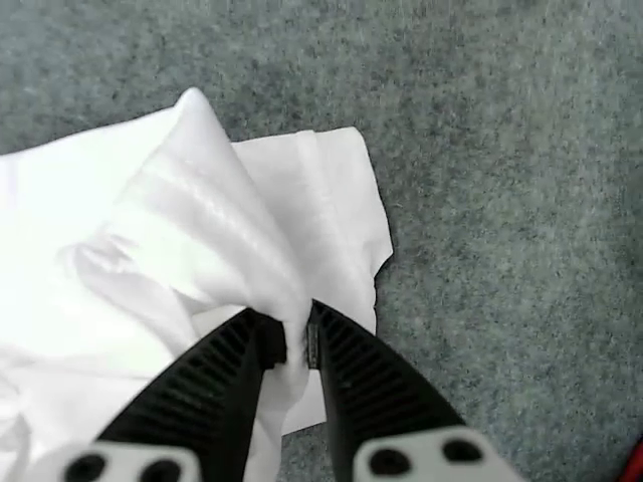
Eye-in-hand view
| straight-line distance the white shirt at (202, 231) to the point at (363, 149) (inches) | 3.7 |
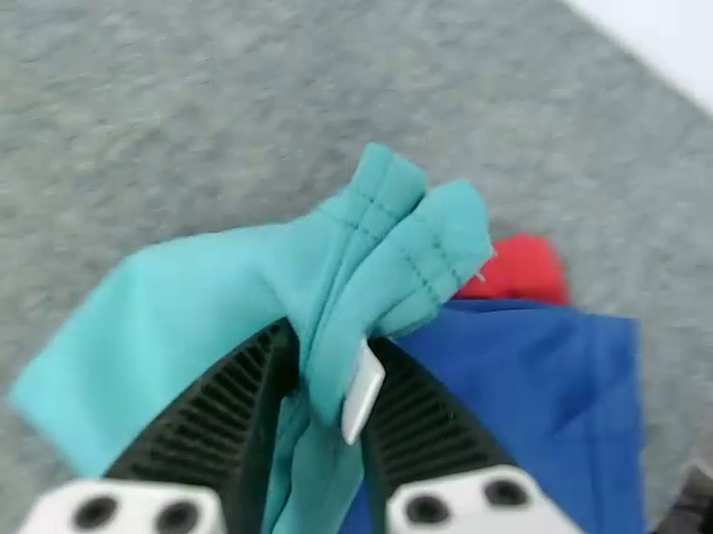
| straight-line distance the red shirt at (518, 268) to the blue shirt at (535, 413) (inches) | 2.7 |
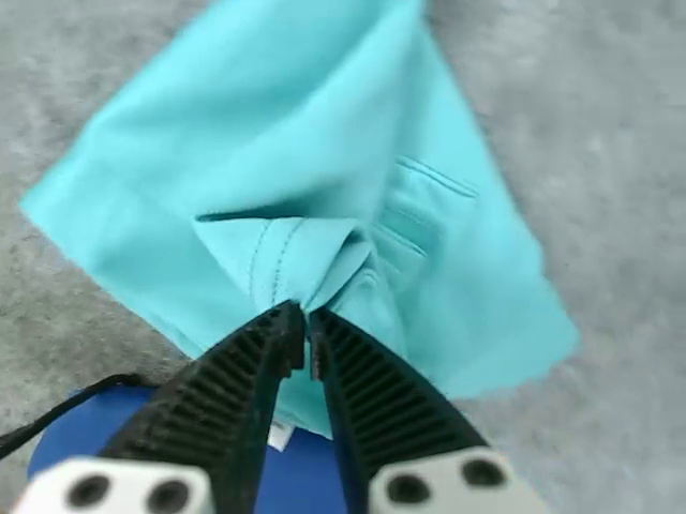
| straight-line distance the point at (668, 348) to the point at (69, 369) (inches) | 10.7 |
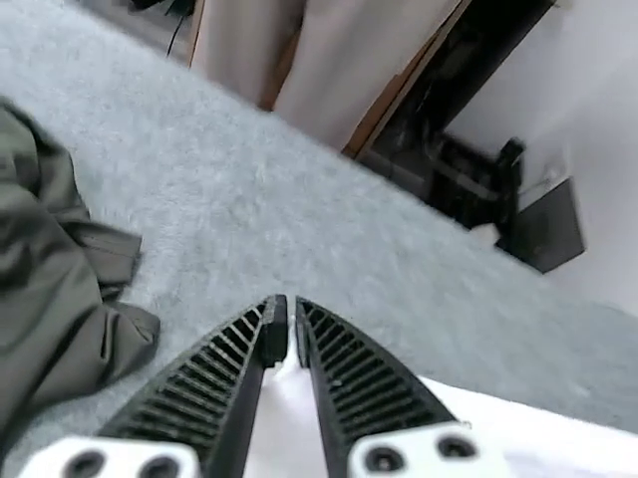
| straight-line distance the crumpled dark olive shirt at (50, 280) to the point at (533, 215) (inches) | 38.2 |
